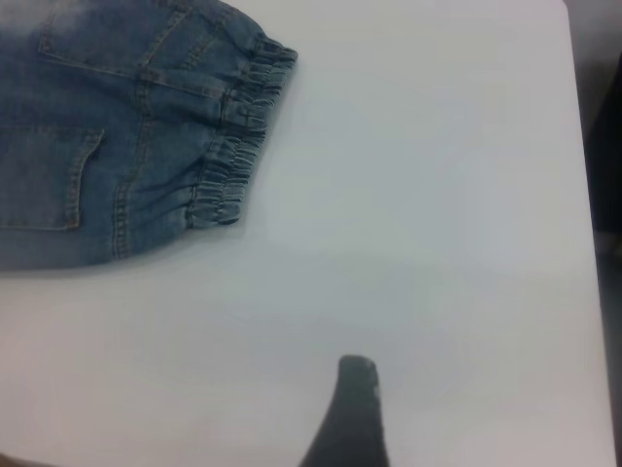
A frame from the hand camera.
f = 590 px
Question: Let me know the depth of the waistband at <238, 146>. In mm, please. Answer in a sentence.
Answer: The z-distance from the camera to the waistband at <238, 146> is 516mm.

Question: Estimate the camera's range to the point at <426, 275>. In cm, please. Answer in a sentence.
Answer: The depth of the point at <426, 275> is 47.7cm.

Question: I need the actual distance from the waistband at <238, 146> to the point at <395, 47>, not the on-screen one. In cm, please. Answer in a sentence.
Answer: A string stretched from the waistband at <238, 146> to the point at <395, 47> would measure 21.3cm.

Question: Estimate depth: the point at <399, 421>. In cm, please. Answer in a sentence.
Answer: The point at <399, 421> sits 41.8cm from the camera.

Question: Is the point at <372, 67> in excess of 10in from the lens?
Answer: yep

